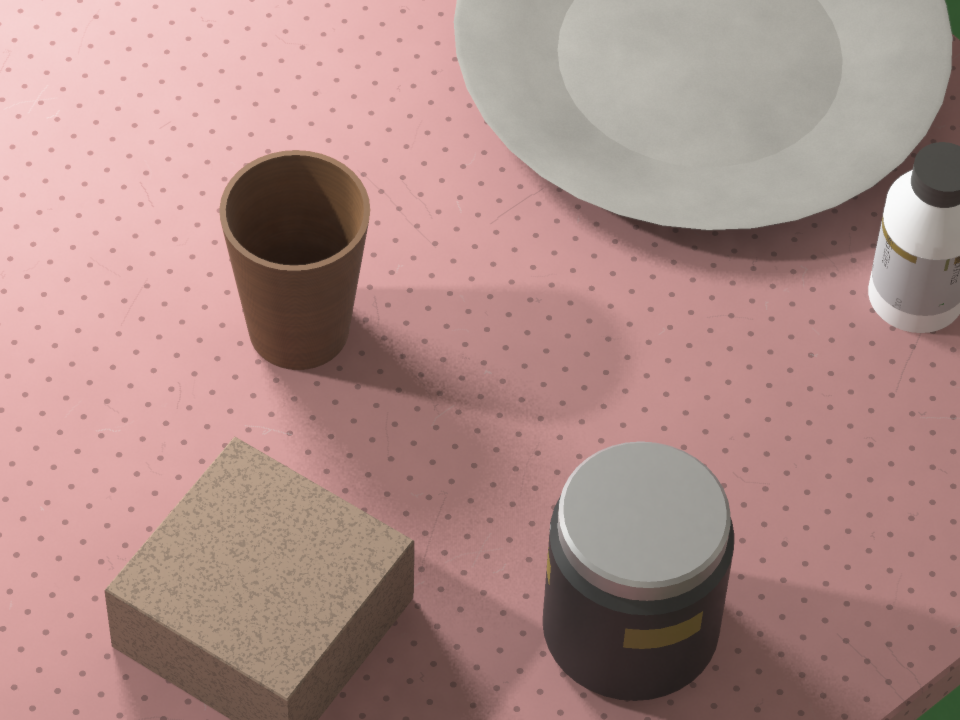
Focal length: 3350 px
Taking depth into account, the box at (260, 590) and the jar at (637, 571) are 0.18 m apart.
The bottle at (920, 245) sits 1.62 m from the camera.
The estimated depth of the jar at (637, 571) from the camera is 1.47 m.
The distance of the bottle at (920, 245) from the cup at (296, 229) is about 0.30 m.
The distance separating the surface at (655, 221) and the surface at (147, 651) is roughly 0.35 m.
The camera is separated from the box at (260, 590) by 1.52 m.
